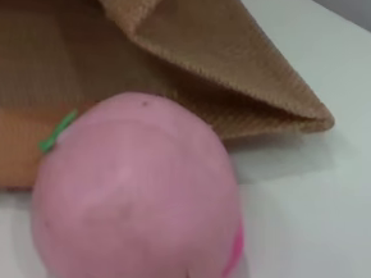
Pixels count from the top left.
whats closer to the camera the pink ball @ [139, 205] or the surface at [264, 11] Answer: The pink ball @ [139, 205].
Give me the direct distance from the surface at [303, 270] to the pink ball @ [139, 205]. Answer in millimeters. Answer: 66 millimeters.
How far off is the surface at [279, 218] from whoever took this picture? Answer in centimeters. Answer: 26.4 centimeters.
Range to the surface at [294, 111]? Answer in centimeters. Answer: 26.8 centimeters.
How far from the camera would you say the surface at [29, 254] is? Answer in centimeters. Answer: 24.6 centimeters.
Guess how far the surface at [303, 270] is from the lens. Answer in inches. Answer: 9.7 inches.
